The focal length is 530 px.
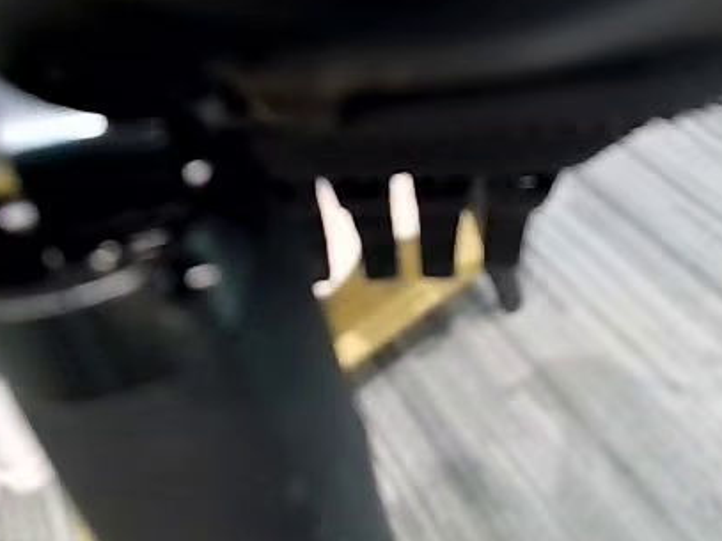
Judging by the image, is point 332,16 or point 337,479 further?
point 337,479

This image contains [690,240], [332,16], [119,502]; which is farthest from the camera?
[690,240]

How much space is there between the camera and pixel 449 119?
0.053 metres

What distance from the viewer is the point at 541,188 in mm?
103

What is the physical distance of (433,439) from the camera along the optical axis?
0.617 metres

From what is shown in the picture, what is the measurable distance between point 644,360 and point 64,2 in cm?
61.8

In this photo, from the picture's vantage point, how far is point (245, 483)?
70 mm

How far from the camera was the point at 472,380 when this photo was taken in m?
0.628

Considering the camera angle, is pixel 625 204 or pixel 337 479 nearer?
pixel 337 479

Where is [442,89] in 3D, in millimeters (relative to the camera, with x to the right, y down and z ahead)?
(7, -16, 49)

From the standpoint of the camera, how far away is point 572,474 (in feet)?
1.759

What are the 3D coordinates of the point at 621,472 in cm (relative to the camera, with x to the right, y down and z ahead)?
(26.7, 20.8, 51.7)

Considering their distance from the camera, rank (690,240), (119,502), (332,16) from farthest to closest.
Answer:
(690,240) → (119,502) → (332,16)

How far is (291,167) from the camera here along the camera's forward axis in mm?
64

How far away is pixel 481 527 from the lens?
55.3cm

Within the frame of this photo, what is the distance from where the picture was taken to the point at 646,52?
0.044 meters

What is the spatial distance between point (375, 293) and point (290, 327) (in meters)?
0.547

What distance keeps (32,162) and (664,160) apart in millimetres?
731

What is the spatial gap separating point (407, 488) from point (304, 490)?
57.7cm

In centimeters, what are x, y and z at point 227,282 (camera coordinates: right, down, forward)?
(-1.4, 0.1, 6.1)

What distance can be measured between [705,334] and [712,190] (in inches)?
7.27

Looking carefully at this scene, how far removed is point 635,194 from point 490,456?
1.218 ft
